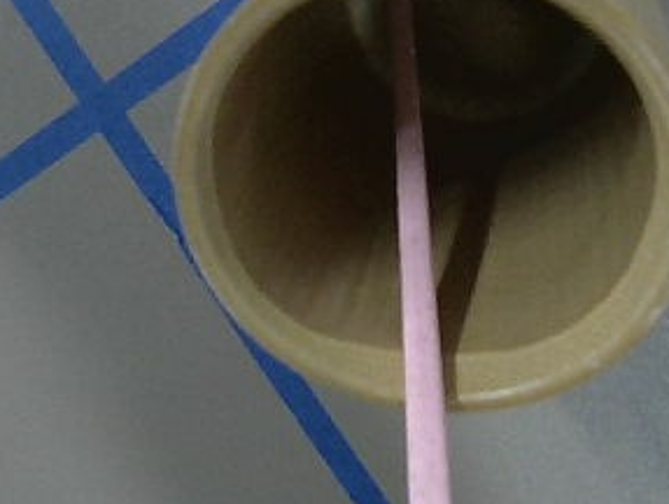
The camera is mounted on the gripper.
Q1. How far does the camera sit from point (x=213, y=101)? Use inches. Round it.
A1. about 6 in

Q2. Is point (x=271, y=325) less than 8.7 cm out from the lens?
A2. no

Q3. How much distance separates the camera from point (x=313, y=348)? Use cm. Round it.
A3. about 18 cm

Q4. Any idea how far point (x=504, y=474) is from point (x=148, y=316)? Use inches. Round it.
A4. about 5 in

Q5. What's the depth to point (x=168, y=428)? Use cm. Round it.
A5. about 34 cm

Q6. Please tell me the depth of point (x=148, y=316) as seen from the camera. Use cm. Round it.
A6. about 33 cm

